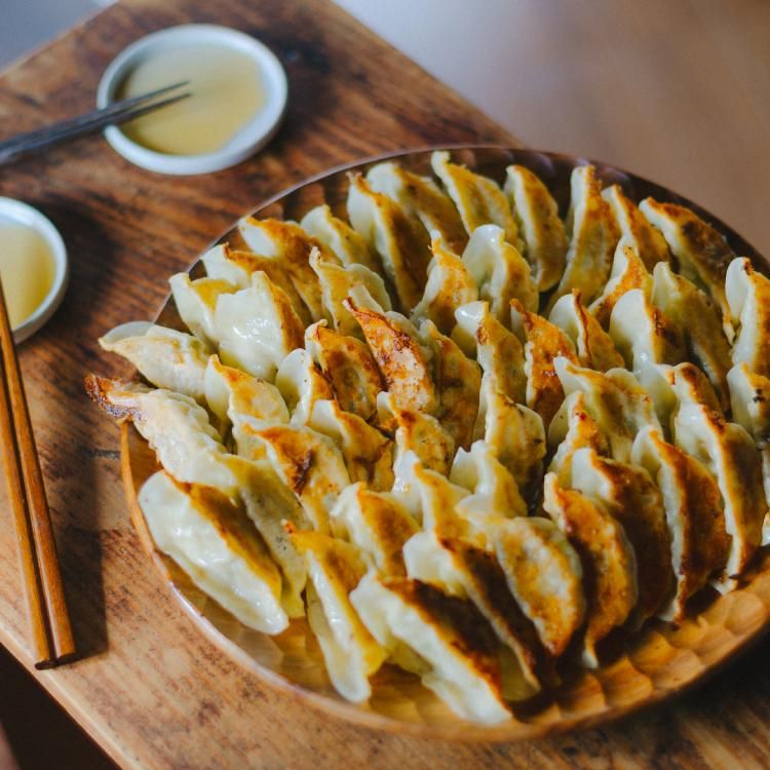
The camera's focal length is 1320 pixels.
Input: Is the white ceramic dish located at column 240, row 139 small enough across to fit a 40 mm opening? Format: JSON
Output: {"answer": false}
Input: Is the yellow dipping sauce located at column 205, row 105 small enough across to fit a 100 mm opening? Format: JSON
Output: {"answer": true}
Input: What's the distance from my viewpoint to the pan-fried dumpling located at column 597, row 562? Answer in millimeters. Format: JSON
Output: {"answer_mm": 493}
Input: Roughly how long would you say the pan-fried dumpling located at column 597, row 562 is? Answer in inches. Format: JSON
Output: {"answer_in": 2.9}
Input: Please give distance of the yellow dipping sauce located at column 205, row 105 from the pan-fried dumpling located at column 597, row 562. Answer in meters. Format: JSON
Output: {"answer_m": 0.338}
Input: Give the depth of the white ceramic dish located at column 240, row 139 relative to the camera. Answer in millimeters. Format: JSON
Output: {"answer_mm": 676}
